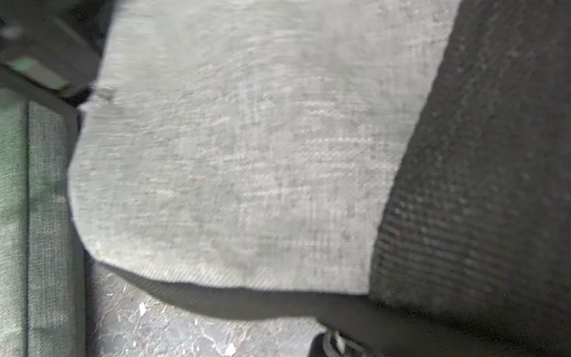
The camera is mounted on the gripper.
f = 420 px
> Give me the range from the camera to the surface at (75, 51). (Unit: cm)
14.9cm
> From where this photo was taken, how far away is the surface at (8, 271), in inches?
8.2in
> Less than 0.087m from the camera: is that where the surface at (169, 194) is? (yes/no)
no
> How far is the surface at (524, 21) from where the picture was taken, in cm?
6.0cm
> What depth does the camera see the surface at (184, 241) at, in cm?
11.5cm
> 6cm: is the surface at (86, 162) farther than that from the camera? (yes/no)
yes
